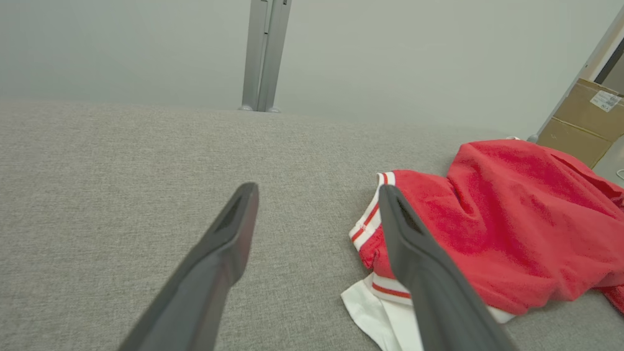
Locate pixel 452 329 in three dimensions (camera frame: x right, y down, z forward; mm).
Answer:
(29, 31, 61)

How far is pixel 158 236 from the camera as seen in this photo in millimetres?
207

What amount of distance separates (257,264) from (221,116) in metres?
0.24

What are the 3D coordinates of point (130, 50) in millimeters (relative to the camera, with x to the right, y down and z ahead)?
(-353, -244, 575)

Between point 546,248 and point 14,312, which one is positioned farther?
point 546,248

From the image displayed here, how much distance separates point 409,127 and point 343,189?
0.839ft

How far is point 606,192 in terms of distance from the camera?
35.5 centimetres

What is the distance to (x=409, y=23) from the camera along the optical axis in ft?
2.31

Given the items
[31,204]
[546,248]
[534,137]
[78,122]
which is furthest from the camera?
[534,137]

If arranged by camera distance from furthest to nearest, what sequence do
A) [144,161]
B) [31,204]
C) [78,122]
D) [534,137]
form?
1. [534,137]
2. [78,122]
3. [144,161]
4. [31,204]

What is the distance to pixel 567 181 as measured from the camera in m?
0.34

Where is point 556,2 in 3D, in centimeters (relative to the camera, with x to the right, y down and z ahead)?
(64.2, -45.7, 77.4)

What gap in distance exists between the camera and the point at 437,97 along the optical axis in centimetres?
86.1

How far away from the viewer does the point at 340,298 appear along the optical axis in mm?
204

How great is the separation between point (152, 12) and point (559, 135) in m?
1.44

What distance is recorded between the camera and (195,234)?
0.708ft

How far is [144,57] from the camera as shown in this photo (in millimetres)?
590

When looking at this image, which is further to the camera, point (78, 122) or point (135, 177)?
point (78, 122)

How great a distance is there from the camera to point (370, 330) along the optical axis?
19.0 cm

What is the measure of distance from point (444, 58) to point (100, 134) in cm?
79.1

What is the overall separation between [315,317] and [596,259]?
25.8 centimetres

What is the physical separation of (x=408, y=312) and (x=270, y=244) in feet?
0.34

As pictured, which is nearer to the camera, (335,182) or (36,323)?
(36,323)
